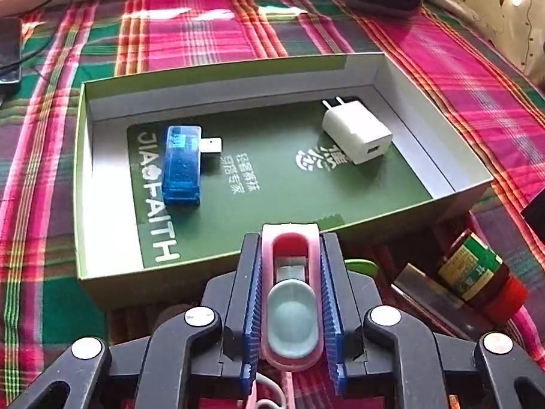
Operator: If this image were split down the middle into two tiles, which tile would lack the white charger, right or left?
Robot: left
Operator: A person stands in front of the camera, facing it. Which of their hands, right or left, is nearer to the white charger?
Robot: left
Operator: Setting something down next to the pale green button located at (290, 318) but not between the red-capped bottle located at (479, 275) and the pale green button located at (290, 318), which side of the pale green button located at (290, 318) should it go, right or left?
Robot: left
